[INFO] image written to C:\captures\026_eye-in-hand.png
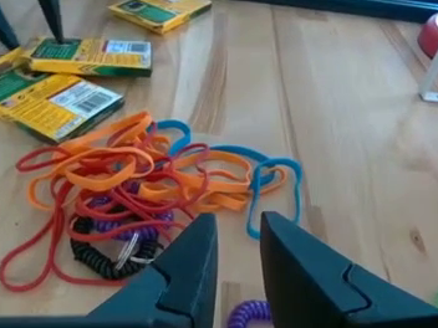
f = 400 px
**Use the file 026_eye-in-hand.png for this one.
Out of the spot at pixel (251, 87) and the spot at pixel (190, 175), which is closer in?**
Looking at the spot at pixel (251, 87) and the spot at pixel (190, 175), what sits nearer the lens is the spot at pixel (190, 175).

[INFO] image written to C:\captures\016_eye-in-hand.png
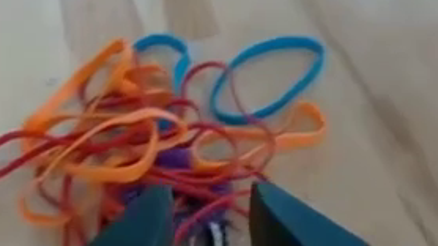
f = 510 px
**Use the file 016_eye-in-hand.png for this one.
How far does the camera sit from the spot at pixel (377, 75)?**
The camera is separated from the spot at pixel (377, 75) by 11.0 in.

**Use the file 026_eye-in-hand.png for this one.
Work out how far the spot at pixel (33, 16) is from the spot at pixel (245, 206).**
A straight line from the spot at pixel (33, 16) to the spot at pixel (245, 206) would be 12.7 in long.

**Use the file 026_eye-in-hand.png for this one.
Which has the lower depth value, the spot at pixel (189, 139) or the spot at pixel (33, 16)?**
Comparing how far the spot at pixel (189, 139) and the spot at pixel (33, 16) are from the camera, the nearer is the spot at pixel (189, 139).

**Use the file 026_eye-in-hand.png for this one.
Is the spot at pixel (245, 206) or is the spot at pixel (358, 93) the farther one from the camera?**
From the camera's viewpoint, the farther of the spot at pixel (245, 206) and the spot at pixel (358, 93) is the spot at pixel (358, 93).

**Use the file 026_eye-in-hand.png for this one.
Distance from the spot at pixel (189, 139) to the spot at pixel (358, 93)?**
The spot at pixel (358, 93) and the spot at pixel (189, 139) are 7.2 in apart.

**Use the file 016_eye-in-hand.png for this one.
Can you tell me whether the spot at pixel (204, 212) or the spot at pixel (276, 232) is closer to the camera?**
In the depth comparison of the spot at pixel (204, 212) and the spot at pixel (276, 232), the closer one is the spot at pixel (276, 232).

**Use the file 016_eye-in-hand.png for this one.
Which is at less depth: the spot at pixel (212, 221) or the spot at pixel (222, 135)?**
In the comparison between the spot at pixel (212, 221) and the spot at pixel (222, 135), the closer to the camera is the spot at pixel (212, 221).

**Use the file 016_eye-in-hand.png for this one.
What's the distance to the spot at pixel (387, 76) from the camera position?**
The z-distance from the camera to the spot at pixel (387, 76) is 11.0 in.

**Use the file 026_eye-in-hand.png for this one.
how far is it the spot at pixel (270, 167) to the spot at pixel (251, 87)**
From the spot at pixel (270, 167) to the spot at pixel (251, 87) it is 4.2 in.

